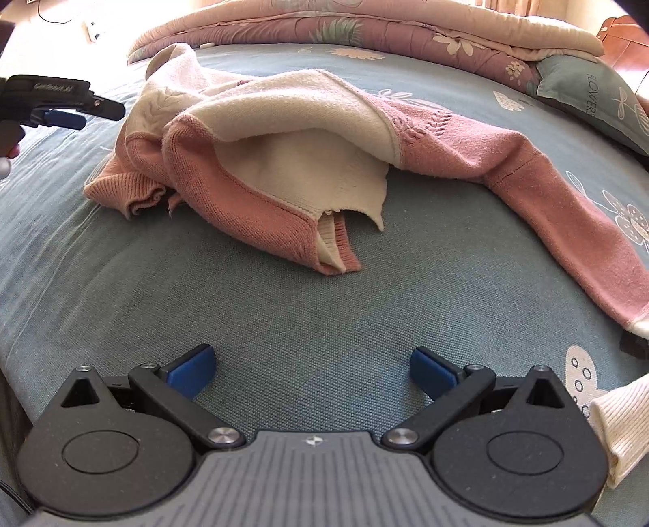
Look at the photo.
Estimate the distance between the camera and the surface at <111, 189>.
A) 27.6 inches B) 14.7 inches C) 7.8 inches D) 4.2 inches
Answer: C
Estimate the distance between the camera and the surface at <352, 453>.
A) 3.0 inches B) 2.1 inches
Answer: B
Estimate the distance between the camera and the surface at <125, 501>.
A) 0.9 inches B) 0.6 inches C) 1.9 inches D) 1.3 inches
Answer: D
Estimate the distance between the camera and the surface at <504, 489>.
A) 1.4 inches B) 2.3 inches
Answer: A
Estimate the distance between the camera and the surface at <449, 397>.
A) 2.8 inches B) 1.5 inches
Answer: A
